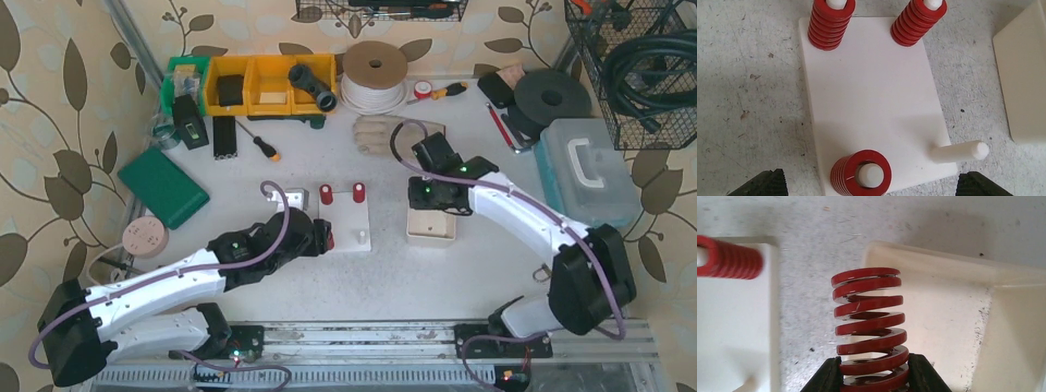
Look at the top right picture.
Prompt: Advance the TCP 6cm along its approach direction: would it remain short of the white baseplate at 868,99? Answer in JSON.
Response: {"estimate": true}

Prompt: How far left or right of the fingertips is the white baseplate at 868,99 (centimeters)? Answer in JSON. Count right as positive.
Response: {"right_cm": -0.6}

